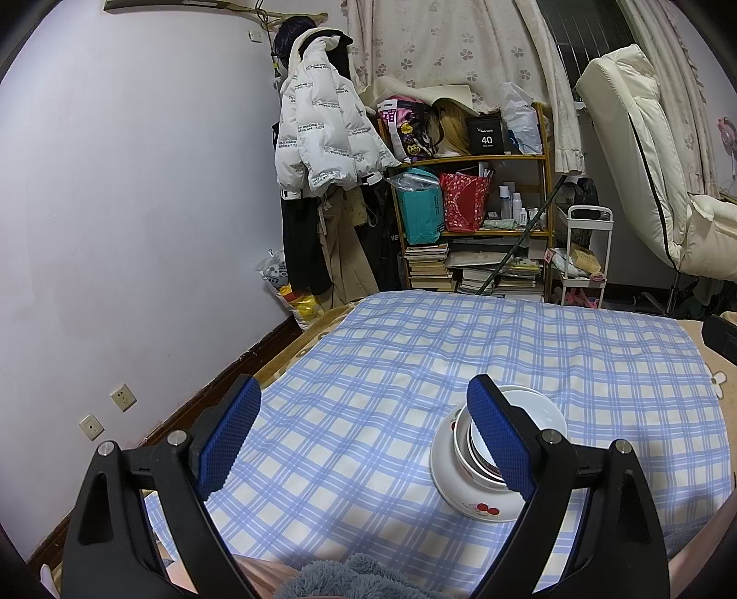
**When you look at this photo, can you tell me which of the two, pixel [493, 371] or pixel [326, 513], is positioned farther away from the camera that took it?**
Pixel [493, 371].

**Out of pixel [158, 250] and pixel [420, 216], which is closer in?**
Pixel [158, 250].

**Which is the far one, pixel [178, 182] or pixel [605, 356]?**
Pixel [178, 182].

